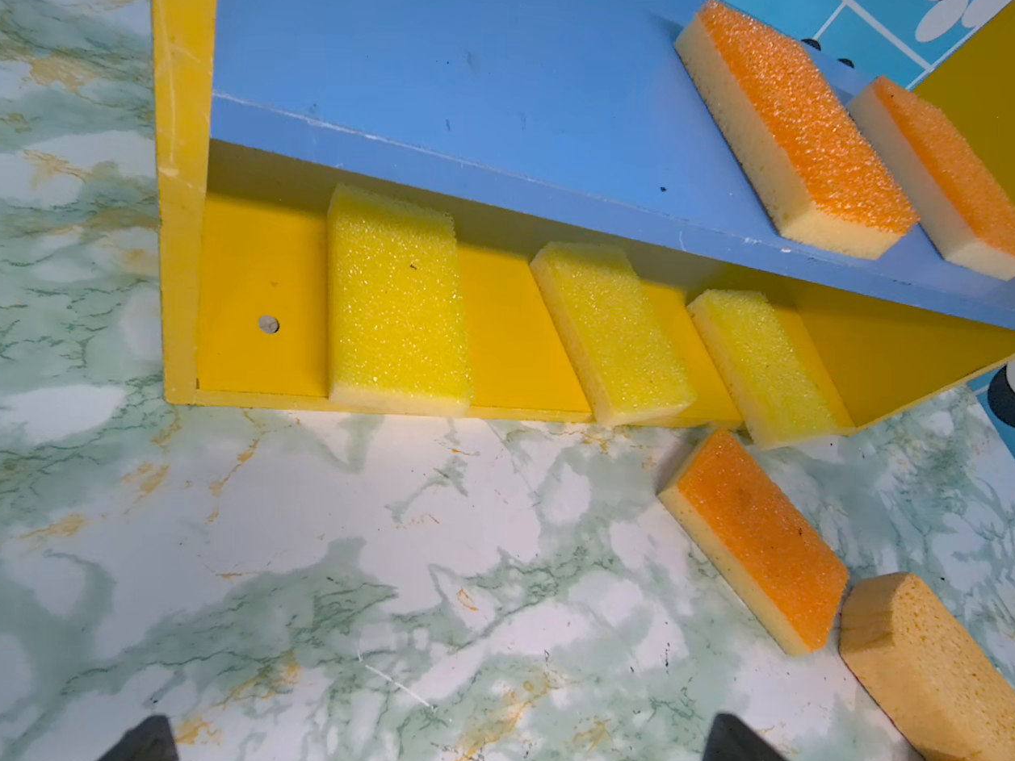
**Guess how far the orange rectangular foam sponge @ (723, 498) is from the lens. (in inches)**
13.1 in.

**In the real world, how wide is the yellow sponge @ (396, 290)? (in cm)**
7.2 cm.

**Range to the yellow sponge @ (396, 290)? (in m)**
0.276 m.

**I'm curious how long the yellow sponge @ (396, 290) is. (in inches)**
4.6 in.

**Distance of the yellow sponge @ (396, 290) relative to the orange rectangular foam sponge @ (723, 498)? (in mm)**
230 mm.

